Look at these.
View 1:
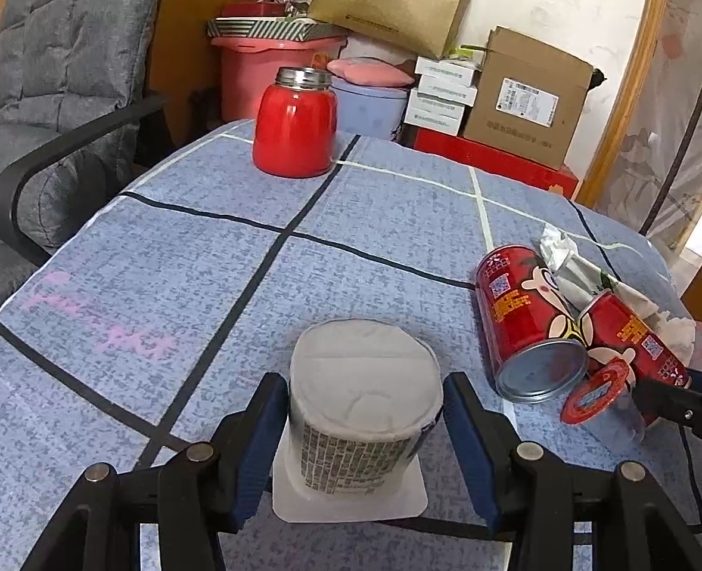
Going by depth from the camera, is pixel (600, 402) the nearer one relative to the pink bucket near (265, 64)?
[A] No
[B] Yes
[B] Yes
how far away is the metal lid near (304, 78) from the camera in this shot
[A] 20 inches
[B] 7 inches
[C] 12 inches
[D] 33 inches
[C] 12 inches
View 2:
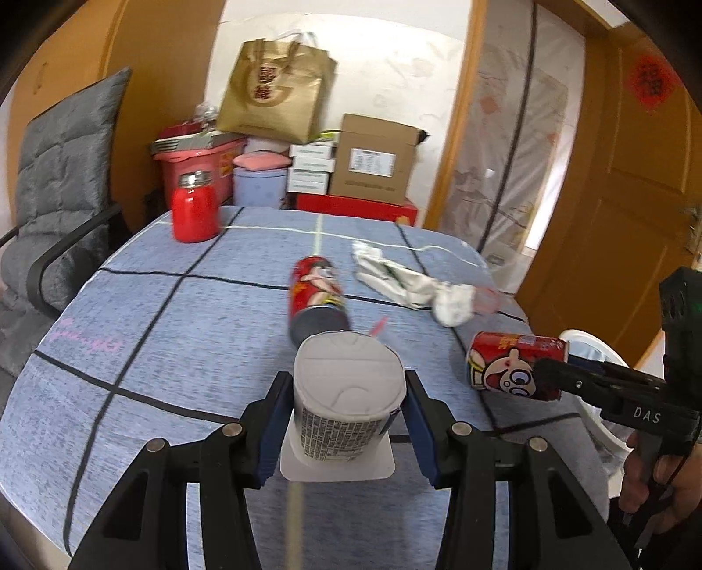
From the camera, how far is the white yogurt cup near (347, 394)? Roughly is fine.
4 inches
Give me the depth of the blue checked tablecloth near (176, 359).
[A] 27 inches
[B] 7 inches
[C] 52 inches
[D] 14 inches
[B] 7 inches
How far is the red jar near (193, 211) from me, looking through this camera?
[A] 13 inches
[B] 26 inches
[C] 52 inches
[A] 13 inches
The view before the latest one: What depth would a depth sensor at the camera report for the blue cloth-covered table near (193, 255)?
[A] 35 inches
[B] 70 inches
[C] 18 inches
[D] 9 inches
[D] 9 inches
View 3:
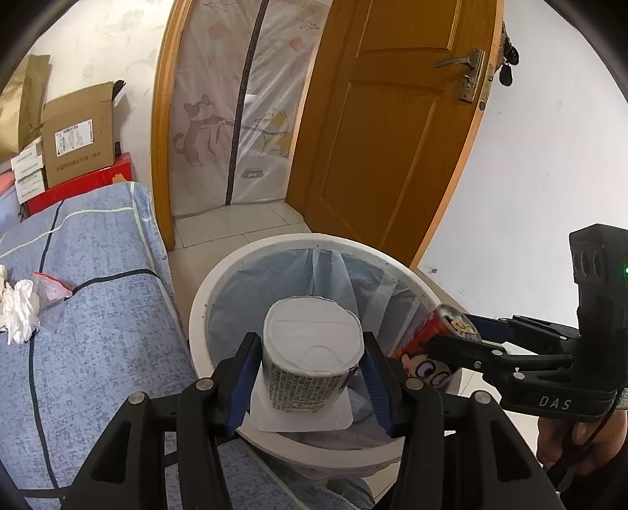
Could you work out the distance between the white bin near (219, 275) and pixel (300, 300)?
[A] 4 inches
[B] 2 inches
[A] 4 inches
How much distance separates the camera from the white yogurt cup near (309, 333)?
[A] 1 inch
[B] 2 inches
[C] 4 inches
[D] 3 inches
[C] 4 inches
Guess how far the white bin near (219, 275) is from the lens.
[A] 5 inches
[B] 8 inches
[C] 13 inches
[B] 8 inches
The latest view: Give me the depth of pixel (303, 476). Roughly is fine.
5 inches
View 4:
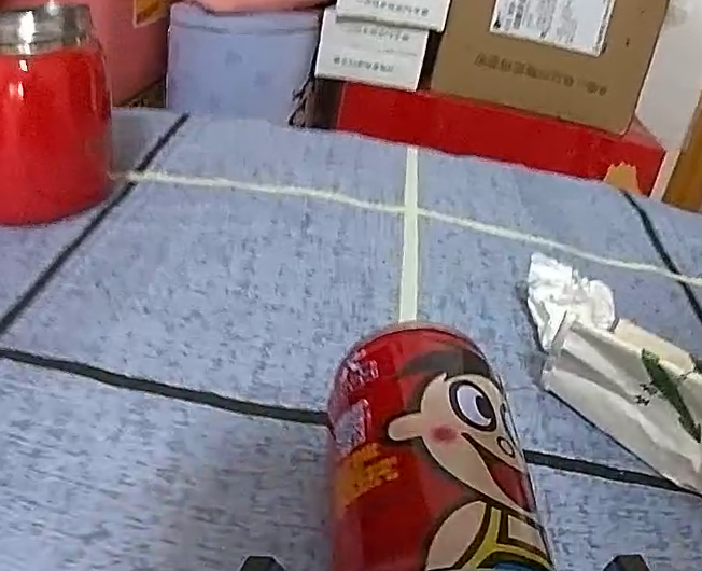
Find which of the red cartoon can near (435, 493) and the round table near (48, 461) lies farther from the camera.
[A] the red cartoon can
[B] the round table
[B] the round table
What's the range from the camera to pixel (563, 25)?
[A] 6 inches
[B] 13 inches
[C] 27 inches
[C] 27 inches
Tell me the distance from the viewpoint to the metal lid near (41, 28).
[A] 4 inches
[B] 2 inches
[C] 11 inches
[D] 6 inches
[C] 11 inches
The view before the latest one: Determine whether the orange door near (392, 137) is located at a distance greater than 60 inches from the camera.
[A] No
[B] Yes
[A] No
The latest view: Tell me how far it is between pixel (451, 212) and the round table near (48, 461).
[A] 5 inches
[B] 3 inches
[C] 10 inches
[C] 10 inches
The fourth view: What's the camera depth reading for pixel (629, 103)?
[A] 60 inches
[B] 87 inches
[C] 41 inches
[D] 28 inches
[D] 28 inches
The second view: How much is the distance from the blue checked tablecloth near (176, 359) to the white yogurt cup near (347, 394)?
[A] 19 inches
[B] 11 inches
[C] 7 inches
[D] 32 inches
[C] 7 inches
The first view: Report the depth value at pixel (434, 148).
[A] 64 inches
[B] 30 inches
[B] 30 inches
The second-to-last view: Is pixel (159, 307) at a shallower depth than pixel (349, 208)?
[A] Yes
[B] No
[A] Yes
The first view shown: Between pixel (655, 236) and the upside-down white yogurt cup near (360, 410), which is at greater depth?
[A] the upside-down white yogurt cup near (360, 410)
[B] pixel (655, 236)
[B] pixel (655, 236)
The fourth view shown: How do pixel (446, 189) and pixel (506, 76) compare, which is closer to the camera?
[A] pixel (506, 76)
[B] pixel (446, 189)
[B] pixel (446, 189)
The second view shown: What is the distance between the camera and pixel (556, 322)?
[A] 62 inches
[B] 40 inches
[B] 40 inches
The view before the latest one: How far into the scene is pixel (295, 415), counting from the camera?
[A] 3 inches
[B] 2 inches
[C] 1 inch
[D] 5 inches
[D] 5 inches
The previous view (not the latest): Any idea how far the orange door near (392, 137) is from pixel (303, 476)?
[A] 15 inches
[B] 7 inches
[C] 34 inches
[C] 34 inches
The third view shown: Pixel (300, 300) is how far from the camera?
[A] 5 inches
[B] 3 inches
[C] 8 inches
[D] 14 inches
[A] 5 inches
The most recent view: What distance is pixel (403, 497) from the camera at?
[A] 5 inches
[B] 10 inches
[A] 5 inches
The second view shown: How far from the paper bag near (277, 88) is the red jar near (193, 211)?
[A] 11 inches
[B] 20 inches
[B] 20 inches
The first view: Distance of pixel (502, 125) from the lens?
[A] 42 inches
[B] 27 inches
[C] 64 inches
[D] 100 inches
[B] 27 inches
